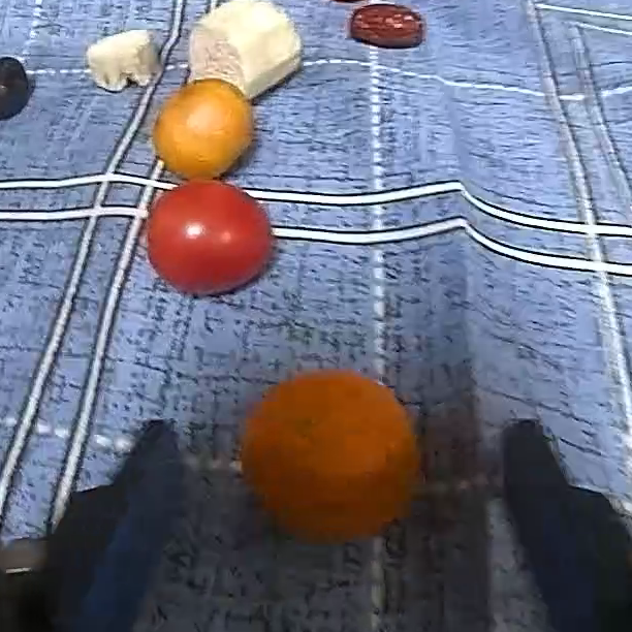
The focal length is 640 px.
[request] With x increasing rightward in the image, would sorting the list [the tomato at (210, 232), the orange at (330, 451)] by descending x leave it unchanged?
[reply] no
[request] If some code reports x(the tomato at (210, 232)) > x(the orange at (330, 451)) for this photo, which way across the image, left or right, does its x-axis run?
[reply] left
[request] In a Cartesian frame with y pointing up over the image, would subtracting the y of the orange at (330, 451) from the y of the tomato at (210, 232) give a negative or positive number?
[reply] positive
